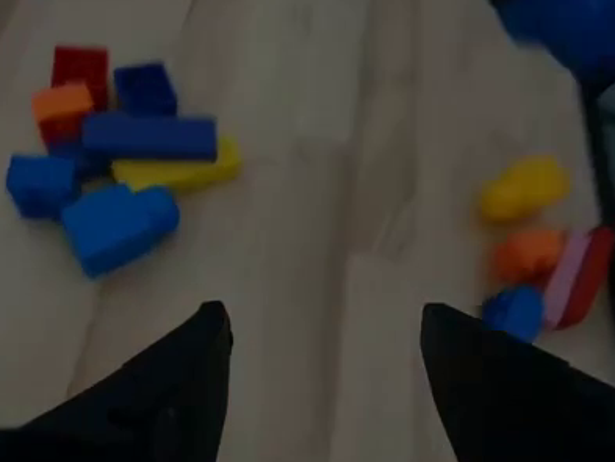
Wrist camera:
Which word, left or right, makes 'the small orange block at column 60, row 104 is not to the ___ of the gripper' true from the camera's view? right
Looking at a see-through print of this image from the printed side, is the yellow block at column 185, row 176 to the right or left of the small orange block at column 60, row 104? right
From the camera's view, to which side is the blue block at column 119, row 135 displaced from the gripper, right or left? left
